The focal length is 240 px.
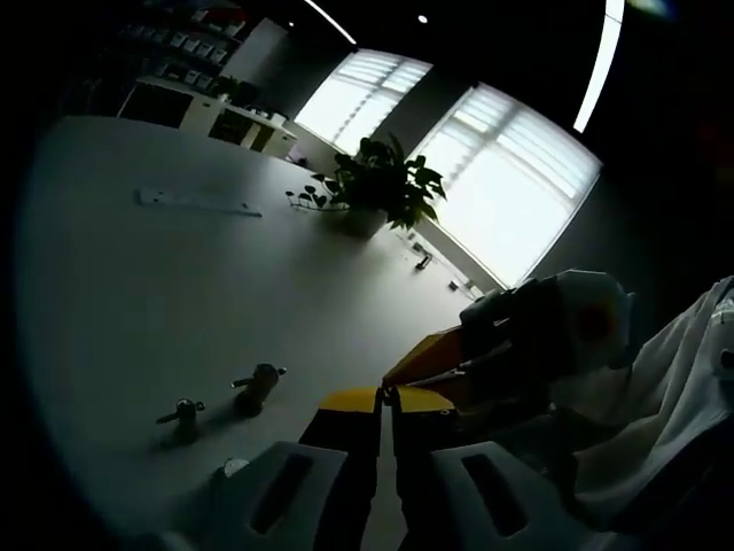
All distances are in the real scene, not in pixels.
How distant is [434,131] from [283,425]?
9.516 feet

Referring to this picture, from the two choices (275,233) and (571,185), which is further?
(571,185)

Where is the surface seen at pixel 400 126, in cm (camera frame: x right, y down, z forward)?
(22.1, -182.5, 246.6)

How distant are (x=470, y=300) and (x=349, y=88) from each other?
11.753 feet

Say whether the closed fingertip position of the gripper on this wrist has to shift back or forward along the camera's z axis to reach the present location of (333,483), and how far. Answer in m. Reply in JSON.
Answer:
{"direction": "back", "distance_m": 0.070}

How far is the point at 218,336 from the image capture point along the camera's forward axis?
0.707 feet

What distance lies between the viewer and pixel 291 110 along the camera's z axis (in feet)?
10.84

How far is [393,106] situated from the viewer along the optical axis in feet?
8.51

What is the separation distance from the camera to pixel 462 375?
0.419 ft

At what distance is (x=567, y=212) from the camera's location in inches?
73.59

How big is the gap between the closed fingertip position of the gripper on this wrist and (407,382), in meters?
0.01

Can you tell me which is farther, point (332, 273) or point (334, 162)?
point (334, 162)

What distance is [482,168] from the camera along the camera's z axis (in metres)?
2.21

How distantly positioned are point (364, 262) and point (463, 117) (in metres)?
2.58

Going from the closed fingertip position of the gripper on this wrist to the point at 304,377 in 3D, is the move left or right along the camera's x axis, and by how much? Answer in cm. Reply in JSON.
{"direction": "left", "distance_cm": 9.5}

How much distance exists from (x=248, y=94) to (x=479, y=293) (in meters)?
3.76

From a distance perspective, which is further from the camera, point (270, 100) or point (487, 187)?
point (270, 100)

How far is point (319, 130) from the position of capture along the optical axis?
10.183 ft

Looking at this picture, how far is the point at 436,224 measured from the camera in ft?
7.97

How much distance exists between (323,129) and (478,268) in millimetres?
2938

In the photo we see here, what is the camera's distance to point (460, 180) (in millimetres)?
2320

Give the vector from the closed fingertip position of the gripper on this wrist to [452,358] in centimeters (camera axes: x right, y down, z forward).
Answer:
(3.5, -1.5, 1.0)

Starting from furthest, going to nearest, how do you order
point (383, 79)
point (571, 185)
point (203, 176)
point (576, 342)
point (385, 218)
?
point (383, 79)
point (571, 185)
point (385, 218)
point (203, 176)
point (576, 342)

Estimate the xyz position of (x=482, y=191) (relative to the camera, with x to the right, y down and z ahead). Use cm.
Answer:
(103.2, -92.2, 223.7)

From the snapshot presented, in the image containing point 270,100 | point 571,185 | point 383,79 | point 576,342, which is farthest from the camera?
point 270,100

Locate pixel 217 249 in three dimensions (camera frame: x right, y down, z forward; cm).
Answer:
(-25.5, -4.8, 31.1)

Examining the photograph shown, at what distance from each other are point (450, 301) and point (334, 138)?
3.10 meters
